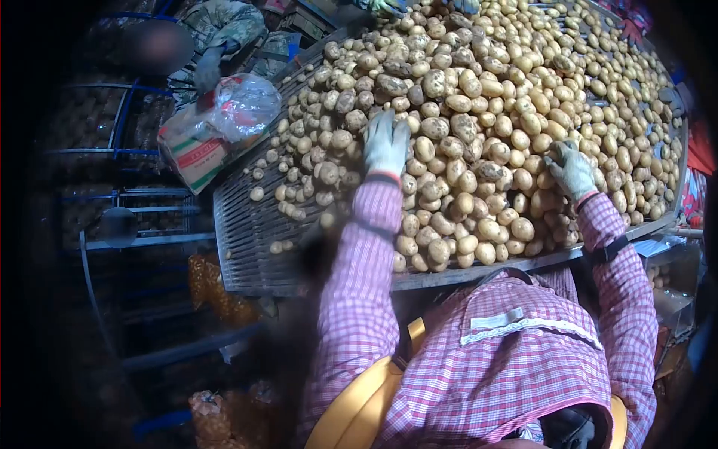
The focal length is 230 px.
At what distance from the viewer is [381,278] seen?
0.368 m

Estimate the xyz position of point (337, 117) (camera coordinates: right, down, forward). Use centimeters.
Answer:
(-9.7, -32.1, 59.7)

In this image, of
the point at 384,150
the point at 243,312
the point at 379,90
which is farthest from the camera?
the point at 243,312

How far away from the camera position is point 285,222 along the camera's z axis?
84.1cm

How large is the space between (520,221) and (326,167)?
20.37 inches

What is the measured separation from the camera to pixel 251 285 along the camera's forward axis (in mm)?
1000

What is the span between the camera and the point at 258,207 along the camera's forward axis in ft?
3.077

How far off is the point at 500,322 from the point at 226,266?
129.3cm

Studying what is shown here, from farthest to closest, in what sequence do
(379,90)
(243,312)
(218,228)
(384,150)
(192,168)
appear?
(243,312) → (218,228) → (192,168) → (379,90) → (384,150)

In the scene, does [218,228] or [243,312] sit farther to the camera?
[243,312]

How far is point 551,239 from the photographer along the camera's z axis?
0.414m

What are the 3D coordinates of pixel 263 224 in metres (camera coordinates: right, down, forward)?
(-0.470, -0.026, 0.917)

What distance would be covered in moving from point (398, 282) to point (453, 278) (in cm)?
14.8

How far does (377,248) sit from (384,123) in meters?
0.239

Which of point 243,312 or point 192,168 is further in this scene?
point 243,312

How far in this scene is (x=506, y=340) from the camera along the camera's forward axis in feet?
0.650

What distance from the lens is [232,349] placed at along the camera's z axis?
1756 mm

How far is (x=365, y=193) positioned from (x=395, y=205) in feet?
0.180

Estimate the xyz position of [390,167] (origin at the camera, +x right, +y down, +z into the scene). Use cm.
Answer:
(3.3, -11.2, 40.0)

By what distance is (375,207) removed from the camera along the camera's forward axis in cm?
38.4

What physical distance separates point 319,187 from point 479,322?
0.616m

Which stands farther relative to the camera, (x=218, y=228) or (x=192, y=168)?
(x=218, y=228)

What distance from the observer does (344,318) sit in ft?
0.930
